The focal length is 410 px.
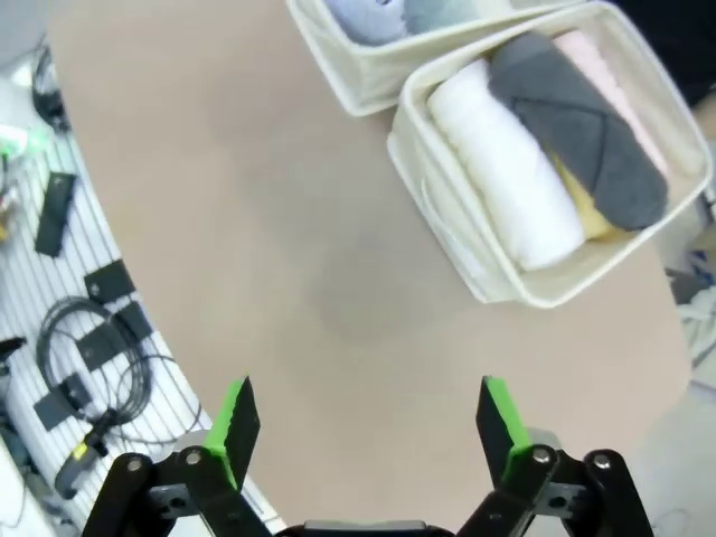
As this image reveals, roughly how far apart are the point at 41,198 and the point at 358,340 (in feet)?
2.05

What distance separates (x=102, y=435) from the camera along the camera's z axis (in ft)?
1.78

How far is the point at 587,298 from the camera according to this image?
0.44 m

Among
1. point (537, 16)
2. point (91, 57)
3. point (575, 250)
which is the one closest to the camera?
point (537, 16)

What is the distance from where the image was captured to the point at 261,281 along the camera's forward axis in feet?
1.43

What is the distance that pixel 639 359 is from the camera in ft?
1.46

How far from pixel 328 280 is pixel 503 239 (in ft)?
0.62

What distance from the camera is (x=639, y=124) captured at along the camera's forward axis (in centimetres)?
36.3

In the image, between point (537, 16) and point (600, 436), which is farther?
point (600, 436)

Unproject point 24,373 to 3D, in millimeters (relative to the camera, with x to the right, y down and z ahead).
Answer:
(-638, 181, 571)

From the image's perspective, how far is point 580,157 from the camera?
1.004ft

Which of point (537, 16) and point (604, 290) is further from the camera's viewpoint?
point (604, 290)

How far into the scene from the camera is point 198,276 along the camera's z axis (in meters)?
0.43

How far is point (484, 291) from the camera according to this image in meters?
0.39

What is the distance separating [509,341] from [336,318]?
19.9cm

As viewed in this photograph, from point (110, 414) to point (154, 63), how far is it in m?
0.55

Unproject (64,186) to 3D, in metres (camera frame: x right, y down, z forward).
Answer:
(-0.505, -0.157, 0.556)

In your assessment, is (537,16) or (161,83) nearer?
(537,16)

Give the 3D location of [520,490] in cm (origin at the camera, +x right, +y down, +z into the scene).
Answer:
(3.6, 4.8, 7.8)

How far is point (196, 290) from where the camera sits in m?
0.43

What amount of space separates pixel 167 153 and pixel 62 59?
277 millimetres

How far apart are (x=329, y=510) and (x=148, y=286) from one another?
1.135ft

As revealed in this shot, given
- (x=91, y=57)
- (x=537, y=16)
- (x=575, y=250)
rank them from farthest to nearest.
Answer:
1. (x=91, y=57)
2. (x=575, y=250)
3. (x=537, y=16)
